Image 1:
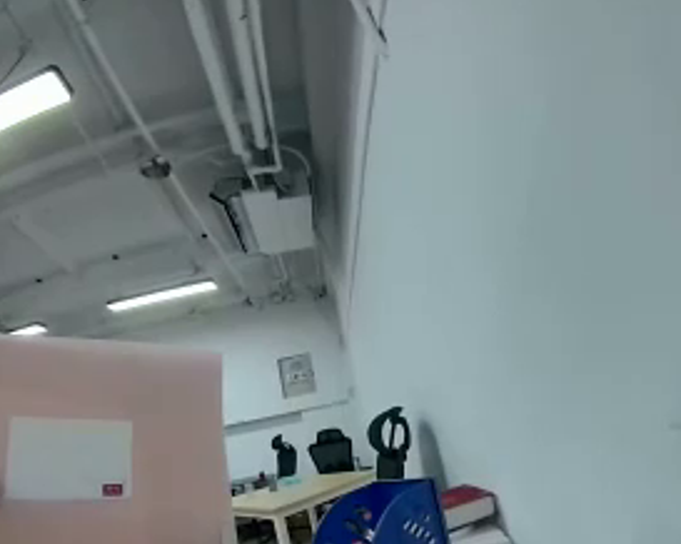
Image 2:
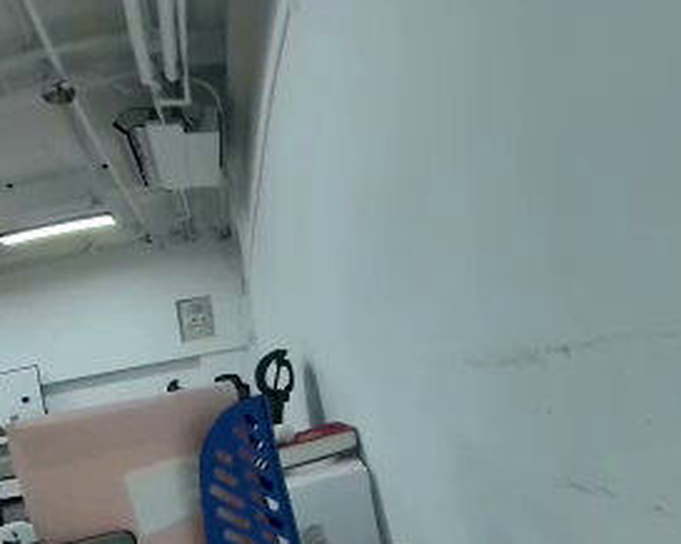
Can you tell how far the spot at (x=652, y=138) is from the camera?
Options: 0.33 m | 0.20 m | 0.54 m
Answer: 0.20 m
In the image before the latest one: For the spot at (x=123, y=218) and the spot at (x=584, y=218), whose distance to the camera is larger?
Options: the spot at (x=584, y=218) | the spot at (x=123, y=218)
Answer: the spot at (x=123, y=218)
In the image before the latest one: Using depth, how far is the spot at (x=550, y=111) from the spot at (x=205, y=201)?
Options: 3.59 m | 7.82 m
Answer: 3.59 m
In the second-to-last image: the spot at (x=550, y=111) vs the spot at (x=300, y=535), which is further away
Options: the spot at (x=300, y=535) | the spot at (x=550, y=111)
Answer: the spot at (x=300, y=535)
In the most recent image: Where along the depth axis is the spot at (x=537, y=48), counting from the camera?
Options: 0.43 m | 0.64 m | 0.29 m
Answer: 0.29 m
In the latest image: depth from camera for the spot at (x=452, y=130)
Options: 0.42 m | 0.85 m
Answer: 0.42 m
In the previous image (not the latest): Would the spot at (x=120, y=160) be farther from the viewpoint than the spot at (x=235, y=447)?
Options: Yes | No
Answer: No
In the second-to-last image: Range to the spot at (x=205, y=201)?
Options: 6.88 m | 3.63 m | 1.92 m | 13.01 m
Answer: 3.63 m
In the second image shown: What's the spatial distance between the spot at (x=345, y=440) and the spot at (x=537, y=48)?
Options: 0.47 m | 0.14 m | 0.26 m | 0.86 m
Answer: 0.86 m
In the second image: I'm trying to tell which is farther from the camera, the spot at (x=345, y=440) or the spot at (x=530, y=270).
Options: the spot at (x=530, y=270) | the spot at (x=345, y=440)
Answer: the spot at (x=345, y=440)
